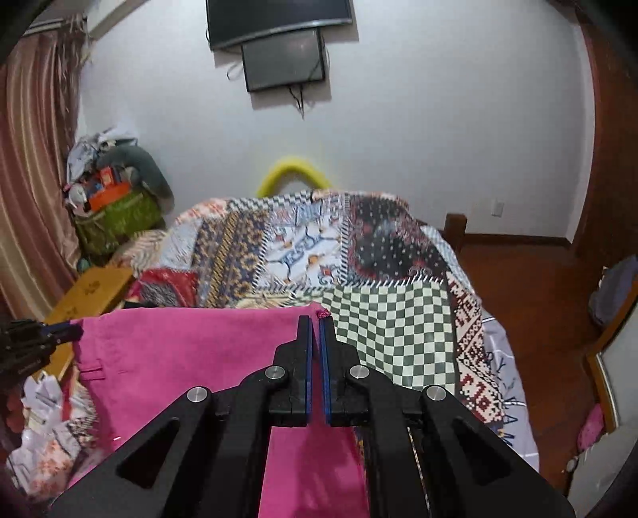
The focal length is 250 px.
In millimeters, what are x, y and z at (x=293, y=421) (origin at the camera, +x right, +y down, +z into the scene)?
(-6, 49, 65)

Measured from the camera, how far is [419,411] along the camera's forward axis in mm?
63

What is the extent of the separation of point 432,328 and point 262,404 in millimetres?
307

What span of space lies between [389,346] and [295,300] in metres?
0.169

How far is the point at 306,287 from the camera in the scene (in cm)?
43.4

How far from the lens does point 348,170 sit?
124.8 centimetres

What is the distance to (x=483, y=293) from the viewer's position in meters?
1.049

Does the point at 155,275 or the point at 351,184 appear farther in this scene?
the point at 351,184

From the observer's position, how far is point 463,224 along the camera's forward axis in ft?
2.192

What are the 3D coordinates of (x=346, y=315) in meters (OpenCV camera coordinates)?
(0.050, 0.075, 0.350)

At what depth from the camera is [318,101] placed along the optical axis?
104.3 cm

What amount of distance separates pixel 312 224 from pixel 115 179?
138.9 cm

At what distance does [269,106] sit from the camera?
1.081 metres

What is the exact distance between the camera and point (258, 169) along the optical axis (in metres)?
1.303

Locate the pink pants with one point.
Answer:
[191, 359]

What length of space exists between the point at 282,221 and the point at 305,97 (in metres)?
0.855

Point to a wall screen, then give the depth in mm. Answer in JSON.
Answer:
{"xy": [283, 60], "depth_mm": 862}

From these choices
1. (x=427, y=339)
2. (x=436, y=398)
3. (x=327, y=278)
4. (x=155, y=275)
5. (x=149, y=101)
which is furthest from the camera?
(x=149, y=101)

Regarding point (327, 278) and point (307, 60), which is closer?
point (327, 278)
